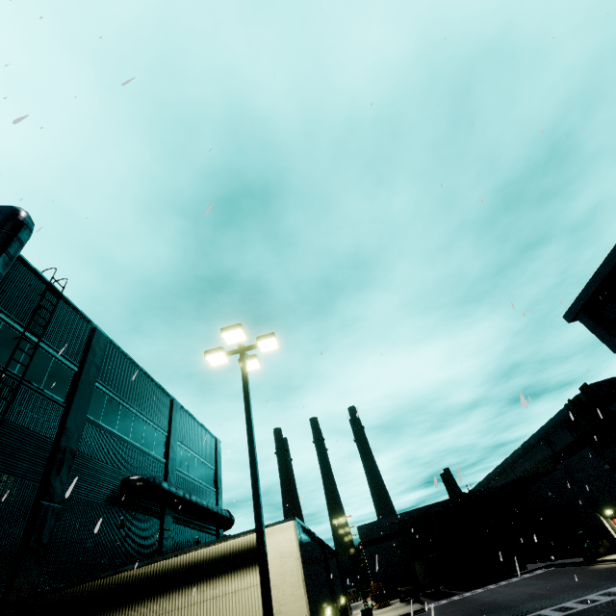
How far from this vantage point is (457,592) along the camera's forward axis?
3850 cm

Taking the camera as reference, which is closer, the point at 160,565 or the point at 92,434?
the point at 160,565

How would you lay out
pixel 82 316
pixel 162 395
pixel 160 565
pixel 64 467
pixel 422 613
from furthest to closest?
pixel 422 613 > pixel 162 395 > pixel 82 316 > pixel 64 467 > pixel 160 565

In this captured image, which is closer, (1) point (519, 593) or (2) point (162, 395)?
(2) point (162, 395)

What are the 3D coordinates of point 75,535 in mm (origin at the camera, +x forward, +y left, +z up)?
(11117, 8390, -8216)

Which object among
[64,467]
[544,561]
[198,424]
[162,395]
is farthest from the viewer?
[544,561]

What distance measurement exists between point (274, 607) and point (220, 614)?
1.45 m

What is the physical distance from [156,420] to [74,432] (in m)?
6.70

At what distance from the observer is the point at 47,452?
10.9 meters

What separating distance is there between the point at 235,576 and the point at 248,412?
13.6 ft

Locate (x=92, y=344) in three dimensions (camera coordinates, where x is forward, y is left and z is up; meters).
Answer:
(14.43, 10.08, -1.69)

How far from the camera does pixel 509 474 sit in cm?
4266

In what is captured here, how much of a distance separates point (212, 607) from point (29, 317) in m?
11.5

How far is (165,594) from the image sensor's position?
8.12m

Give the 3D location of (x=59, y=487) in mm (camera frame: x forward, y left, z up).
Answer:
(10750, 8684, -6265)

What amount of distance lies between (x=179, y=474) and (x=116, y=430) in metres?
6.46

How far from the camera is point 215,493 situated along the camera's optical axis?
78.6ft

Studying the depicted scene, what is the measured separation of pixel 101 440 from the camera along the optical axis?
13.6 meters

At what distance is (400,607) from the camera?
3769 cm

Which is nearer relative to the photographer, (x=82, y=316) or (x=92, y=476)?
(x=92, y=476)

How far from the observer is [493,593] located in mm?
29422

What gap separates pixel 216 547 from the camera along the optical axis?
28.3 ft

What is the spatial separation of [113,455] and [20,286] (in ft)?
26.9
